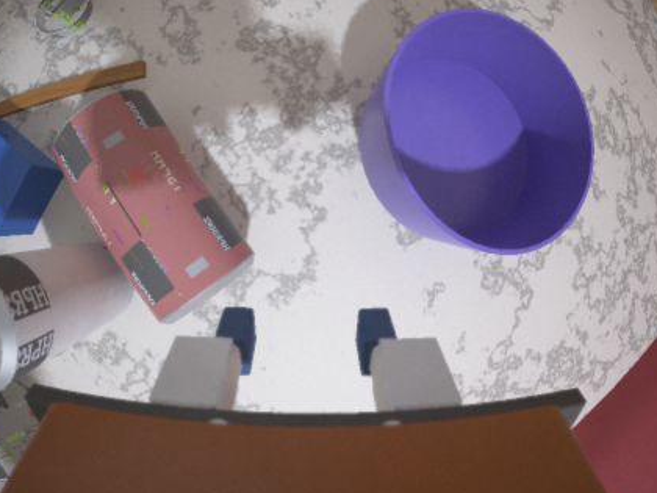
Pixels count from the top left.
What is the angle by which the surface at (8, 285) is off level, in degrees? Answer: 90 degrees
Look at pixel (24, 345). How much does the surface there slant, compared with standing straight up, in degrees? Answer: 1 degree
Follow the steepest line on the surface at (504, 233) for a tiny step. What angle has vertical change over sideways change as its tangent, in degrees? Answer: 87 degrees
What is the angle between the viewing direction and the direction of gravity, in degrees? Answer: 8 degrees
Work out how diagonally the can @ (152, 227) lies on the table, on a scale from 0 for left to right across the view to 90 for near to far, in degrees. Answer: 55 degrees
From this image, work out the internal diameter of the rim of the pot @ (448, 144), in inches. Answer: 5.2 in
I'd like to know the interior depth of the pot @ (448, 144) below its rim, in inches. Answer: 2.6 in
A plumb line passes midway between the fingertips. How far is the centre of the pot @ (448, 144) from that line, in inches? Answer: 5.5 in
